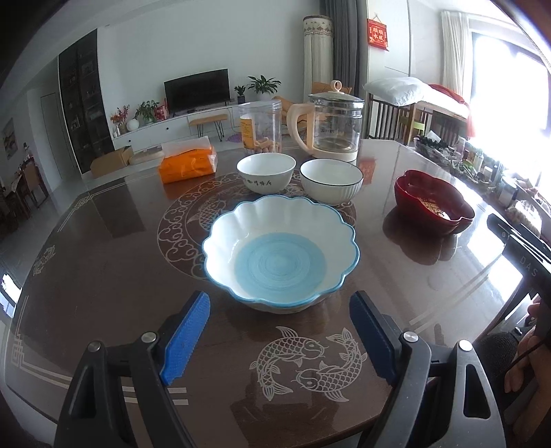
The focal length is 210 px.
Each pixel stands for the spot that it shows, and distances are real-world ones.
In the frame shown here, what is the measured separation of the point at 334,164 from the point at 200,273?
310mm

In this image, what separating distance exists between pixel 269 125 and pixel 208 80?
2.55 m

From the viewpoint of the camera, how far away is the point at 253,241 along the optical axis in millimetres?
294

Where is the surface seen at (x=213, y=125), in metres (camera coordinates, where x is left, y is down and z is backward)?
(0.854, -1.455, -2.401)

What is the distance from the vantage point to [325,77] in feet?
6.95

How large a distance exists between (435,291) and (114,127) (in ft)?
11.38

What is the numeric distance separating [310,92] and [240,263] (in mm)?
2866

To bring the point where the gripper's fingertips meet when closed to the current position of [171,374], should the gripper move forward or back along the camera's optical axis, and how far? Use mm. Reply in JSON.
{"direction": "back", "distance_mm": 71}

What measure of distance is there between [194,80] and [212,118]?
673 mm

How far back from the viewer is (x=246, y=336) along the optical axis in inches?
8.04

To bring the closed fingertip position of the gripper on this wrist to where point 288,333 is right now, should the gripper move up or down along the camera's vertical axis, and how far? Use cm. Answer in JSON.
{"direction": "down", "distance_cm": 6.6}

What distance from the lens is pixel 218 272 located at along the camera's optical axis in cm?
22.7

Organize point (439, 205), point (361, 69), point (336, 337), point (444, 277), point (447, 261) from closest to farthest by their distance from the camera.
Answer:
point (336, 337)
point (444, 277)
point (447, 261)
point (439, 205)
point (361, 69)

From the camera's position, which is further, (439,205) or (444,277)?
(439,205)

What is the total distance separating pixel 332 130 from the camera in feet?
1.60

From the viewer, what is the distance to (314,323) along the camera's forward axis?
0.700ft

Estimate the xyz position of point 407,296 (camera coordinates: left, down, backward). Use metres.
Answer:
(-0.164, 0.076, -0.226)

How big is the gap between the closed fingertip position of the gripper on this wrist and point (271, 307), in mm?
56

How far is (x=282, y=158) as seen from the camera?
1.365ft

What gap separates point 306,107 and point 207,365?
55.0 cm

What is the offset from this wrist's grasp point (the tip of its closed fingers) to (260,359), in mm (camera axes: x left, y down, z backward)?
(18, 87, -54)

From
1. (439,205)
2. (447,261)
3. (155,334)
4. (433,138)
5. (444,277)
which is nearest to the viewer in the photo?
(155,334)

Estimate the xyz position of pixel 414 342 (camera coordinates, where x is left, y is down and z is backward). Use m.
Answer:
(-0.054, 0.042, -0.064)

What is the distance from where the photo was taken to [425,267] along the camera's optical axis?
10.11 inches

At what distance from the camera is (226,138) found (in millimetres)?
2486

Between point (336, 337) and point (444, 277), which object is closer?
point (336, 337)

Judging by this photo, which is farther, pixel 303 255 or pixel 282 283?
pixel 303 255
